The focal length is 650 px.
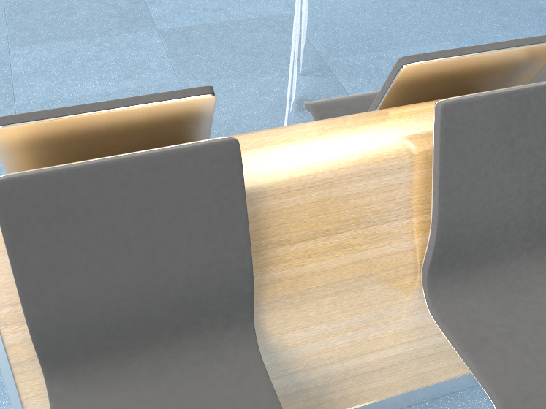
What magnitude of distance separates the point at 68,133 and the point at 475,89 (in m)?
1.11

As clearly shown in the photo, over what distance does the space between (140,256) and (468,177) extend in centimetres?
79

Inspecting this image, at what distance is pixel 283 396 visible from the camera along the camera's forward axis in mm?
1737

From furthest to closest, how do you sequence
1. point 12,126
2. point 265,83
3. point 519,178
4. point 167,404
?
point 265,83, point 519,178, point 167,404, point 12,126

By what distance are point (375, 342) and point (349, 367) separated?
10 centimetres

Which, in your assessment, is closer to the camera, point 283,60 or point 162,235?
point 162,235

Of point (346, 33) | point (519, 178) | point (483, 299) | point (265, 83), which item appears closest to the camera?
point (519, 178)

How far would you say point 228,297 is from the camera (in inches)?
58.3

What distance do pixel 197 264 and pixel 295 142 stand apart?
14.4 inches

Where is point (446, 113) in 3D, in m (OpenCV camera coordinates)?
(0.39, -0.21, 1.48)

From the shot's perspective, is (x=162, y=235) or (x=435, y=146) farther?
(x=435, y=146)

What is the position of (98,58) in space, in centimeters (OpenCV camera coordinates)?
(-85, -72, 316)

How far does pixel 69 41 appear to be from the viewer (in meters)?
3.26

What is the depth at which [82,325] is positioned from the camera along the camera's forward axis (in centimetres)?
138

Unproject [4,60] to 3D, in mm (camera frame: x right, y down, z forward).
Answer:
(-1286, -689, 3104)

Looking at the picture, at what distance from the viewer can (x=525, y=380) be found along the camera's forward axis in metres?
1.52

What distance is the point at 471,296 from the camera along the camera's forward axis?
5.65ft

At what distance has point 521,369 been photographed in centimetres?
154

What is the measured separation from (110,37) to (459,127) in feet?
7.54

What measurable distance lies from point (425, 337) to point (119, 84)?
1894 mm

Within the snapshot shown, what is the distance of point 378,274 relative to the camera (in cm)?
168

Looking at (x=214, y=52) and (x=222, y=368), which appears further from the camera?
(x=214, y=52)

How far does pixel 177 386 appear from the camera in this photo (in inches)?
58.7
